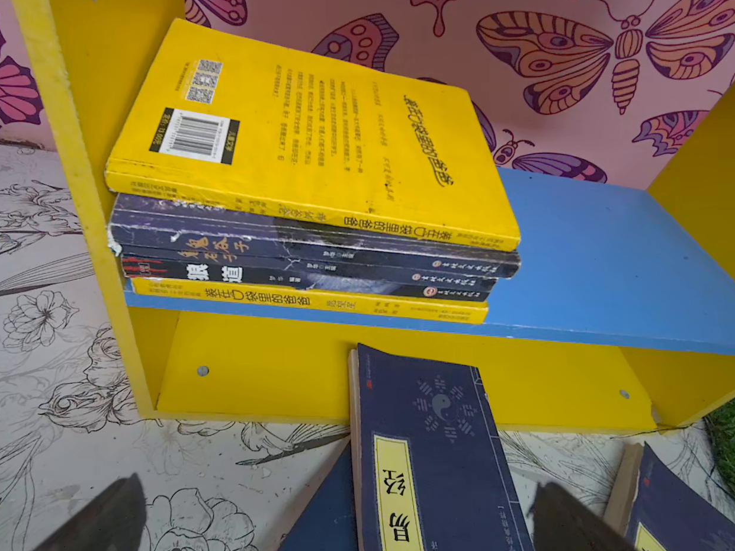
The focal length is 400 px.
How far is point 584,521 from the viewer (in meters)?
0.087

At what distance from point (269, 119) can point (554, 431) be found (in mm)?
369

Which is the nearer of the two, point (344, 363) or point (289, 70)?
point (289, 70)

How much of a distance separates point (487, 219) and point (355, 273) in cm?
7.6

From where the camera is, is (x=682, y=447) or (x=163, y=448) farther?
(x=682, y=447)

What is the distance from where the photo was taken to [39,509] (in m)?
0.250

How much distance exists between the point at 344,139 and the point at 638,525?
0.365 m

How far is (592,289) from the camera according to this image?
0.321 m

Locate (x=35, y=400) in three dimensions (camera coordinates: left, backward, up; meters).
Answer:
(0.261, -0.293, -0.092)

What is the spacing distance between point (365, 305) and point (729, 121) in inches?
15.83

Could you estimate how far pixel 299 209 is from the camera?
191 millimetres

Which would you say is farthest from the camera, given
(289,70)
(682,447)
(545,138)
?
(545,138)

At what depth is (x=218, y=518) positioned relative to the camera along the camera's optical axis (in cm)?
27.6

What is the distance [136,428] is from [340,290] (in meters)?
0.210

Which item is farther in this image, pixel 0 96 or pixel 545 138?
pixel 545 138

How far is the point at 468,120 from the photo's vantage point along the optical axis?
0.278 metres

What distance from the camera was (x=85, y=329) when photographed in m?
0.343

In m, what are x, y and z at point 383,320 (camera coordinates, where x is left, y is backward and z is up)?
(-0.009, -0.248, -0.026)

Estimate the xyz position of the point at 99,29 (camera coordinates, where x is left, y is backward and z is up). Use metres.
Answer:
(0.112, -0.160, 0.097)

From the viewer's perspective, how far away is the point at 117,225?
168mm

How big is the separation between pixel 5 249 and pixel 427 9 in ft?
1.730

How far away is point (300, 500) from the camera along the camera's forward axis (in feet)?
0.983

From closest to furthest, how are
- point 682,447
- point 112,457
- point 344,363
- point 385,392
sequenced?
point 112,457 → point 385,392 → point 344,363 → point 682,447
